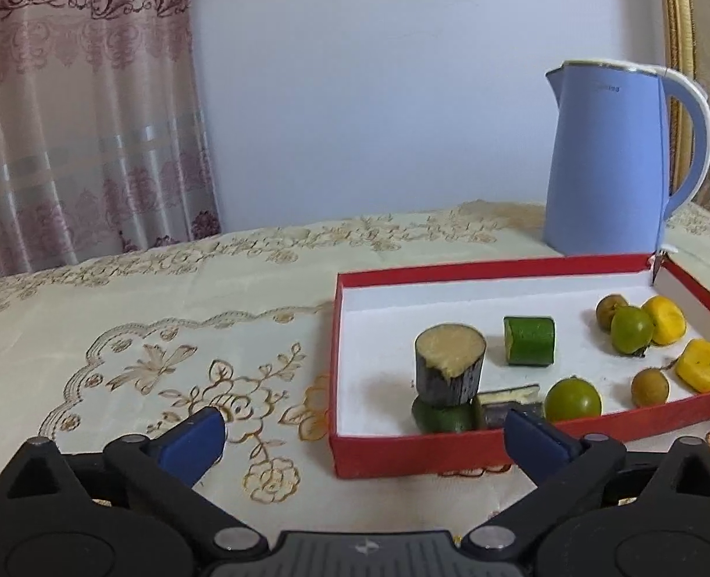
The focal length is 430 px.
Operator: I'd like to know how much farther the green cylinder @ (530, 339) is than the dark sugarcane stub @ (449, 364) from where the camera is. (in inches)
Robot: Relative to the camera, the green cylinder @ (530, 339) is deeper than the dark sugarcane stub @ (449, 364) by 2.8 inches.
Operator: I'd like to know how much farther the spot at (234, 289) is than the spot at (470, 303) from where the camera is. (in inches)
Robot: Relative to the camera, the spot at (234, 289) is deeper than the spot at (470, 303) by 2.6 inches.
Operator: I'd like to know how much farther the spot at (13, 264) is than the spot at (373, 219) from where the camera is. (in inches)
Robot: Relative to the camera, the spot at (13, 264) is deeper than the spot at (373, 219) by 4.5 inches.
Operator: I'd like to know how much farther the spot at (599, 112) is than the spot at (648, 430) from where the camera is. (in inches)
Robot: Relative to the camera, the spot at (599, 112) is deeper than the spot at (648, 430) by 7.0 inches.
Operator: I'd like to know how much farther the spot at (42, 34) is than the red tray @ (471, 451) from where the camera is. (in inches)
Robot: Relative to the camera, the spot at (42, 34) is deeper than the red tray @ (471, 451) by 16.7 inches.
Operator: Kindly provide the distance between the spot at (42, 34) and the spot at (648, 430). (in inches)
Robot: From the spot at (42, 34) to the spot at (648, 430) it is 44.3 inches.
